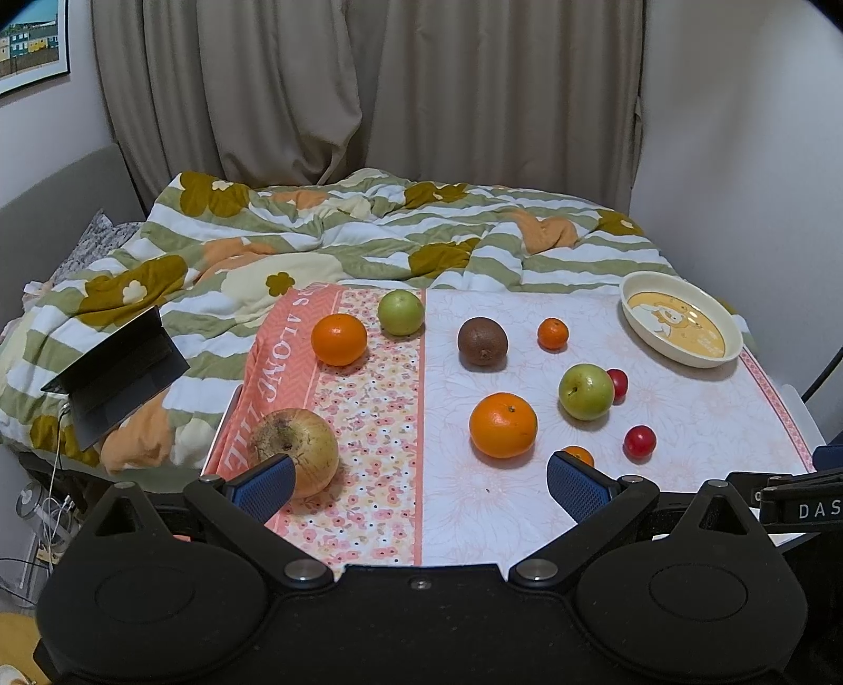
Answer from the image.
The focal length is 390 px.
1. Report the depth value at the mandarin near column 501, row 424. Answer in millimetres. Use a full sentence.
The range from the camera to the mandarin near column 501, row 424 is 311mm.
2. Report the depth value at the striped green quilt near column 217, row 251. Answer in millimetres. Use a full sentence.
The range from the camera to the striped green quilt is 907mm.
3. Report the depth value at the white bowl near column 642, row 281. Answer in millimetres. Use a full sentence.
The range from the camera to the white bowl near column 642, row 281 is 516mm.
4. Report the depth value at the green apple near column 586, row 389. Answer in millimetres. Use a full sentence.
The range from the camera to the green apple near column 586, row 389 is 338mm.
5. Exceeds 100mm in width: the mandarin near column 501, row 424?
no
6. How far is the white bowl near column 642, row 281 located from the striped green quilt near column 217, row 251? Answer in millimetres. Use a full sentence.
distance from the white bowl near column 642, row 281 to the striped green quilt near column 217, row 251 is roughly 971mm
